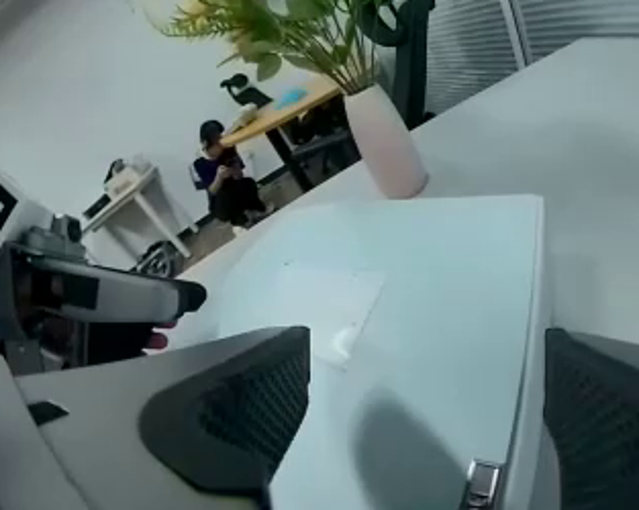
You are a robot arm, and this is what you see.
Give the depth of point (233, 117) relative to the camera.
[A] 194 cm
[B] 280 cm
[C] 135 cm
B
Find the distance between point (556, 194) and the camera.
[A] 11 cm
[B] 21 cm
B
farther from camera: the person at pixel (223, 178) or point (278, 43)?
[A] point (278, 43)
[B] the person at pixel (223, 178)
B
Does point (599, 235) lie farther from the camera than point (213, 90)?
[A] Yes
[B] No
B
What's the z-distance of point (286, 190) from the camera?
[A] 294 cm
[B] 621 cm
A
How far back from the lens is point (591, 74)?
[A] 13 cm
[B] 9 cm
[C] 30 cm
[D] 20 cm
C
